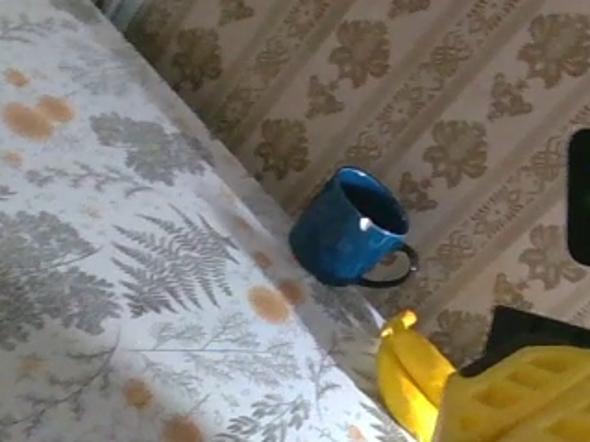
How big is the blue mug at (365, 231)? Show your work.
Actual size ≈ 11.1 cm
Edges: (318, 279), (397, 200)
Size in the image = √((397 - 318)² + (279 - 200)²) = 112 px
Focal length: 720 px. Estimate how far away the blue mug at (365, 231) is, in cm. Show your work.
Distance = focal length × actual size / size in the image = 720 × 11.1 / 112 = 71.4 cm
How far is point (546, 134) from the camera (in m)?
0.68
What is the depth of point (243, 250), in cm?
64.4
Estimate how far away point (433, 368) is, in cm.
60.9
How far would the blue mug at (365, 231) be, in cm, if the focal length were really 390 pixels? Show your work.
Distance = focal length × actual size / size in the image = 390 × 11.1 / 112 = 38.7 cm
